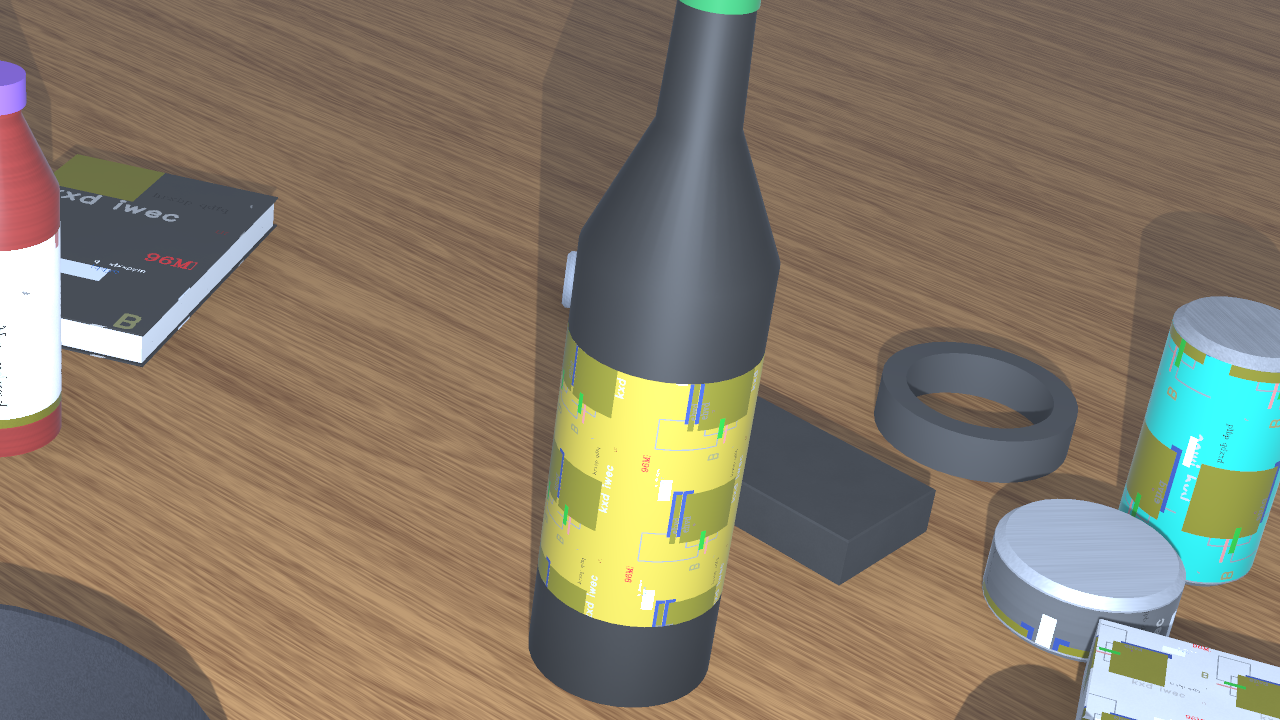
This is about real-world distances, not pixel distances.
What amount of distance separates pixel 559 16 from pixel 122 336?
610 millimetres

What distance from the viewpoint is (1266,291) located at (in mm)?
1257

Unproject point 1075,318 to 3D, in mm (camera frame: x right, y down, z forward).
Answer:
(252, -24, 1189)

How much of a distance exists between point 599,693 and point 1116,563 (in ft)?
0.79

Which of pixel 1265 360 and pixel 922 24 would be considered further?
pixel 922 24

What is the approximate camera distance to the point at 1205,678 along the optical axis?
840mm

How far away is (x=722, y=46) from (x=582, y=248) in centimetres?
9.4

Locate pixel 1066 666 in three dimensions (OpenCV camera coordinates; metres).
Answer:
(0.184, 0.132, 0.886)

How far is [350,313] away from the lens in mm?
1082

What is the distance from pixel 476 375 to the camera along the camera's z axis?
1042 millimetres

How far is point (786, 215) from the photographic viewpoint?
4.148 ft

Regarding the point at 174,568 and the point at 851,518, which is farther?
the point at 851,518

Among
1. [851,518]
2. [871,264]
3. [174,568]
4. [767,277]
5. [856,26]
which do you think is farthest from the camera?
[856,26]

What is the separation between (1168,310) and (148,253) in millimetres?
587

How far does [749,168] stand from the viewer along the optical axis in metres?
0.74

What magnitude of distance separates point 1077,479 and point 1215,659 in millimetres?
188

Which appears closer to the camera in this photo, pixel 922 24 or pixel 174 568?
pixel 174 568

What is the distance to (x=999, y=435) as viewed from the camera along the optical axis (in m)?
1.01

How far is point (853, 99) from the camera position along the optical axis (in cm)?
145.4

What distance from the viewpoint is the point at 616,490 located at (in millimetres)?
776

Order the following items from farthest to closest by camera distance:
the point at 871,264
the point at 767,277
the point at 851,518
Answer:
1. the point at 871,264
2. the point at 851,518
3. the point at 767,277

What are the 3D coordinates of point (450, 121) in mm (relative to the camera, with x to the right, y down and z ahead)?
(-122, -154, 1326)

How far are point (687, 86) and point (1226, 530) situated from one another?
0.37m
